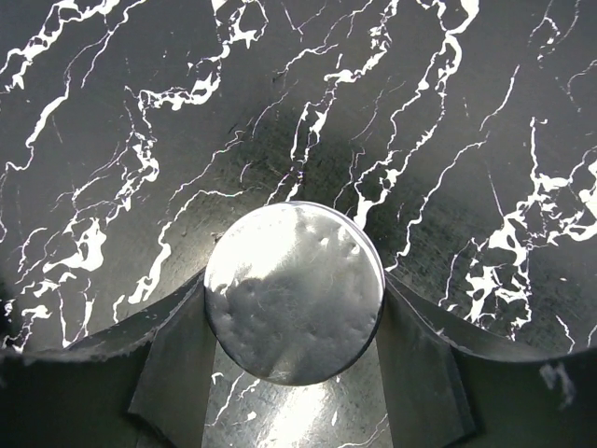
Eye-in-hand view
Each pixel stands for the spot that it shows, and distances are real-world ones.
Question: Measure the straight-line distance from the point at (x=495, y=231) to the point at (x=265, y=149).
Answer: It comes to 0.174 m.

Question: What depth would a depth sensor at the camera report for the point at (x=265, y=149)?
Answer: Somewhere near 0.269 m.

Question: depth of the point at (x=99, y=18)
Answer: Approximately 0.284 m.

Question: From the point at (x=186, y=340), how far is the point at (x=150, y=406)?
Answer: Straight line: 0.022 m.

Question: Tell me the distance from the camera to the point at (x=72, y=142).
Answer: Somewhere near 0.282 m.

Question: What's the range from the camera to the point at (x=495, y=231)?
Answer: Around 0.253 m.

